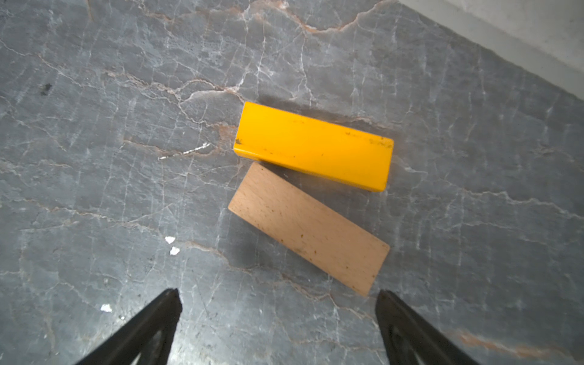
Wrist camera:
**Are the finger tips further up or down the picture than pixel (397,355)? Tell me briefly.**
The finger tips are further up in the picture.

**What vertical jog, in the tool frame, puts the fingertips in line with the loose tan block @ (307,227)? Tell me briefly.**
I'd say 0.017 m up.

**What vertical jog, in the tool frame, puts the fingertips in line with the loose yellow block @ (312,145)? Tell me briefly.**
I'd say 0.053 m up.

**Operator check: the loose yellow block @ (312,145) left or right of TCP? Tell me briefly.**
The loose yellow block @ (312,145)? right.

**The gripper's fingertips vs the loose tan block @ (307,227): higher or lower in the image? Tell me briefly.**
In the image, the gripper's fingertips appear lower than the loose tan block @ (307,227).

